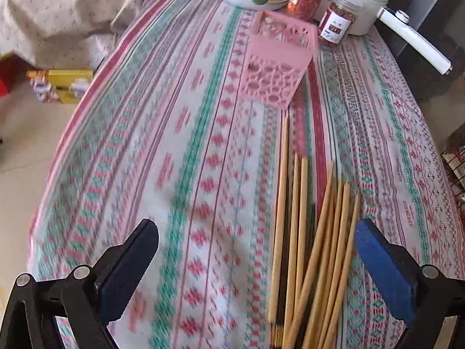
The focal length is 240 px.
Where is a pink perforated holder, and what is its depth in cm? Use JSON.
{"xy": [282, 44], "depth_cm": 24.2}
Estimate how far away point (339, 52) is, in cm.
45.4
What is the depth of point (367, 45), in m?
0.509
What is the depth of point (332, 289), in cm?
20.4
